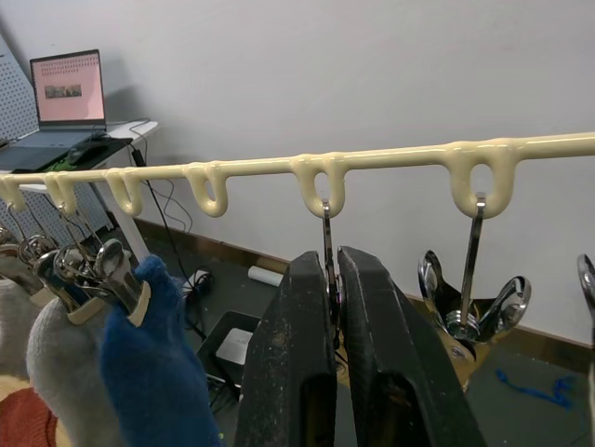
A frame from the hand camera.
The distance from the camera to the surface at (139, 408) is 16.6 cm.
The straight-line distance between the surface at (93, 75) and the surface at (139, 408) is 127.8 cm.
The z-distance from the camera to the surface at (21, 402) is 35.6 cm.
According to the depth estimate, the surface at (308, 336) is 6.6 cm from the camera.
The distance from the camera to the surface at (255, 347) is 6.8 cm.
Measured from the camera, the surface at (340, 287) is 9.0 cm away.
